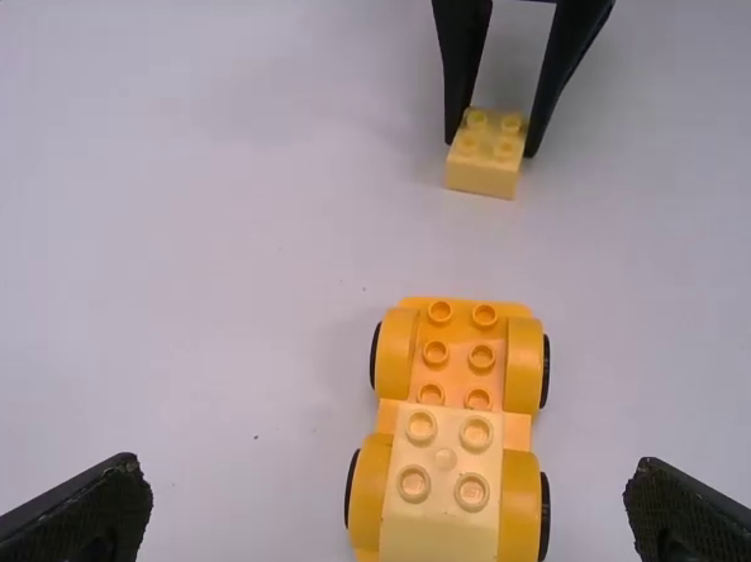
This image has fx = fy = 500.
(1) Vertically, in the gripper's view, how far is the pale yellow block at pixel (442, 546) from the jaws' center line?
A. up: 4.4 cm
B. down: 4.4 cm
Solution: B. down: 4.4 cm
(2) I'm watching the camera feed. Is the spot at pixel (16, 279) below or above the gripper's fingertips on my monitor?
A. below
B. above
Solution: B. above
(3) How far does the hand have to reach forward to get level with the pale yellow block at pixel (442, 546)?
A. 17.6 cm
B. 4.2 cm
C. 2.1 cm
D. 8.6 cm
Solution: C. 2.1 cm
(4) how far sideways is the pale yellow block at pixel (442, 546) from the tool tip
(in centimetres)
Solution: right: 1.6 cm
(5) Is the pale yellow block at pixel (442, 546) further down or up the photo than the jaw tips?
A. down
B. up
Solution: A. down
